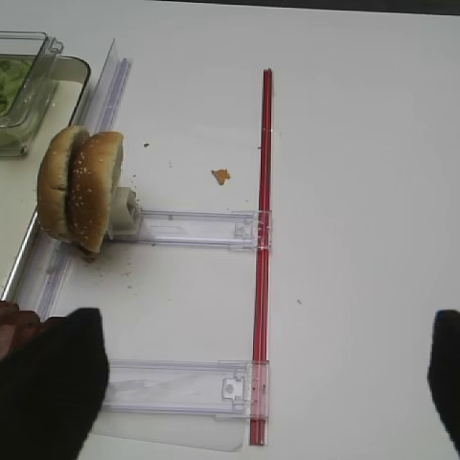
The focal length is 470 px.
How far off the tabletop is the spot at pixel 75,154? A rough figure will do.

87 mm

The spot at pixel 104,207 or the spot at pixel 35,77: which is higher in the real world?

the spot at pixel 104,207

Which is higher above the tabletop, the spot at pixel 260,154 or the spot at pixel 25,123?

the spot at pixel 25,123

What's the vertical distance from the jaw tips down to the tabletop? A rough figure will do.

222 mm

